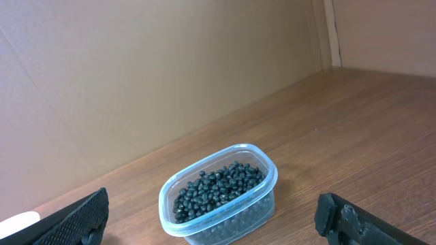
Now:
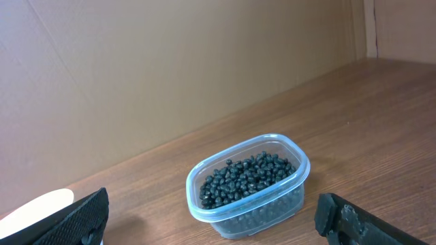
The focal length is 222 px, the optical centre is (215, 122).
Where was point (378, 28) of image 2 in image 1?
[340, 39]
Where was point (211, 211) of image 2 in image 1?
[184, 225]
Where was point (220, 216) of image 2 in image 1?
[192, 229]
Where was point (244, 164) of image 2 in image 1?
[217, 175]
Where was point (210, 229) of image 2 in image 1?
[185, 243]
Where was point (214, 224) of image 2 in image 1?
[188, 238]
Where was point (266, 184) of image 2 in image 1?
[237, 194]
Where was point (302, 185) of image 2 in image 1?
[271, 193]
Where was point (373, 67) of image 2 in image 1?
[338, 76]
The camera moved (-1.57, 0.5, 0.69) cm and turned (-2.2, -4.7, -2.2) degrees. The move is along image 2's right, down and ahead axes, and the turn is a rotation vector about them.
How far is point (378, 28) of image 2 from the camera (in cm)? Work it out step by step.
Match in image 1: (340, 39)
Lens distortion: small
Corrected for the turn = (340, 39) rotated by (2.2, 4.7, 2.2) degrees = (371, 30)
Shift in x = 371 - 378 = -7 px, too small to triangulate
Depth: about 58.6 cm
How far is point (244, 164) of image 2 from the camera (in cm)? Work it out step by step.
Match in image 1: (217, 175)
Lens distortion: small
Corrected for the turn = (217, 175) rotated by (2.2, 4.7, 2.2) degrees = (233, 167)
Shift in x = 233 - 244 = -11 px
Pixels from centre = 233 - 215 = 18 px
Depth = (focal length * move right - pixels from centre * move ahead) / shift = (222 * (-1.57) - 18 * 0.69) / (-11) = (-348.54 - 12.42) / (-11) = -360.96 / (-11) = 32.8 cm
